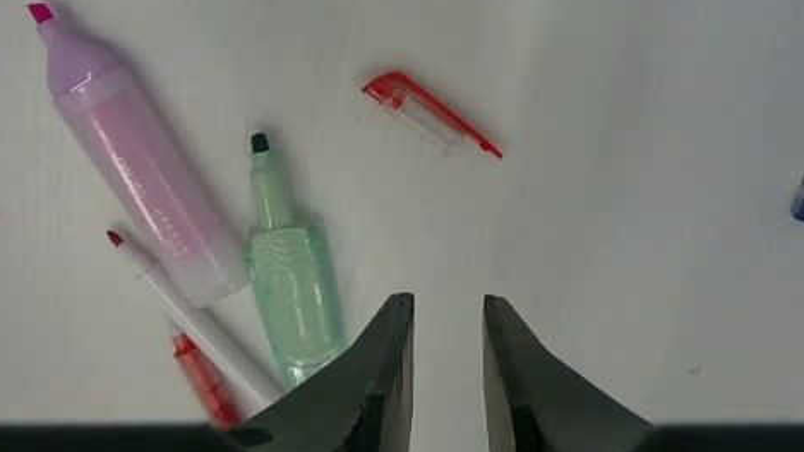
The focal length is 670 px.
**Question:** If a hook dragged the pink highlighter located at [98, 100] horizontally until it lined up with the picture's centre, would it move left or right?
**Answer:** right

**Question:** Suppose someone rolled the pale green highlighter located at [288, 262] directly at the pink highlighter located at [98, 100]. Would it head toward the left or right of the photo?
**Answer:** left

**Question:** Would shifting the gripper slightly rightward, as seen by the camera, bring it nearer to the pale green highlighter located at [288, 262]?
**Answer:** no

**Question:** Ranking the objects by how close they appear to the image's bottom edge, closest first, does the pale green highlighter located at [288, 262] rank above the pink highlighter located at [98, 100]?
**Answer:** yes

